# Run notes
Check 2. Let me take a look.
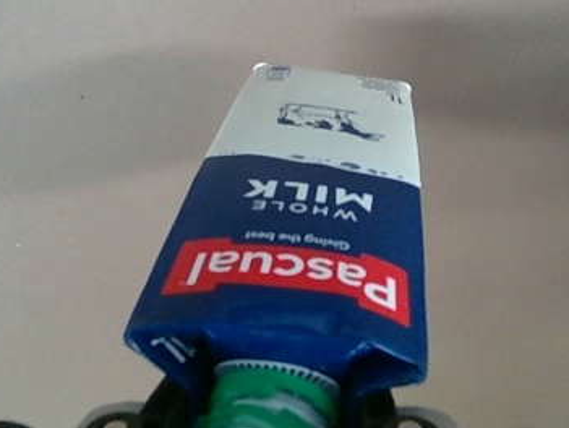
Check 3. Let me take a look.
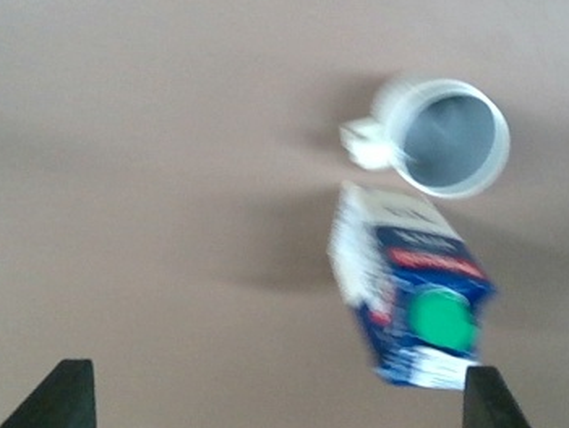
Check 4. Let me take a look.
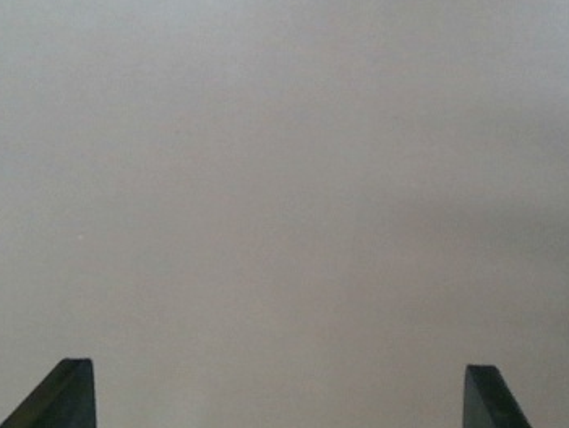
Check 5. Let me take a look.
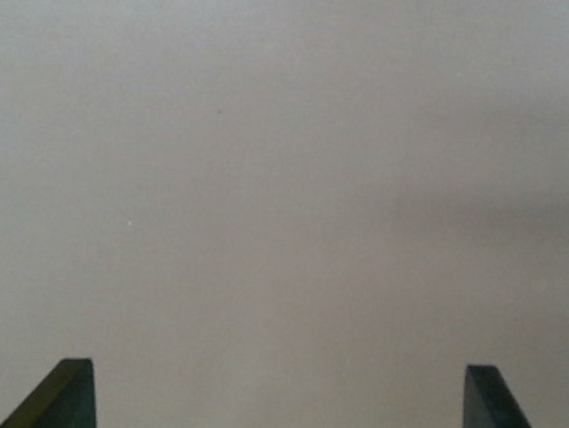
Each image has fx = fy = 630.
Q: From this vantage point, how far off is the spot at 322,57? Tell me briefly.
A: It's 613 mm away.
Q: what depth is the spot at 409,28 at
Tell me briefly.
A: It's roughly 597 mm from the lens.
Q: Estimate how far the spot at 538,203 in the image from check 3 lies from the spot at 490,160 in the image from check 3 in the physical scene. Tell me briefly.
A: That's roughly 130 mm.
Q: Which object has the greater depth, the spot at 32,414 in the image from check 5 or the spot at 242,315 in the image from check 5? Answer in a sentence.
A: The spot at 242,315 in the image from check 5 is further away.
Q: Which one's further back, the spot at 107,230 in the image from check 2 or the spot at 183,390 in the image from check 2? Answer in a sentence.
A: The spot at 107,230 in the image from check 2 lies farther out.
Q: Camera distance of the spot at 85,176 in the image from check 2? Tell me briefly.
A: I'd say 517 mm.
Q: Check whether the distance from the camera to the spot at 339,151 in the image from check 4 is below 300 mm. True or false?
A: False.
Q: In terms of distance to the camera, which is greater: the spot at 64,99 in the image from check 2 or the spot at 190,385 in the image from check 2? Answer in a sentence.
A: The spot at 64,99 in the image from check 2 sits farther back.
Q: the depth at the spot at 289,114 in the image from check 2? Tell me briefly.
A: I'd say 218 mm.
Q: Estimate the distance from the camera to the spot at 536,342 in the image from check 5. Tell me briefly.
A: Close to 685 mm.
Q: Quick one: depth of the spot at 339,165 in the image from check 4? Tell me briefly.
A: 622 mm or so.
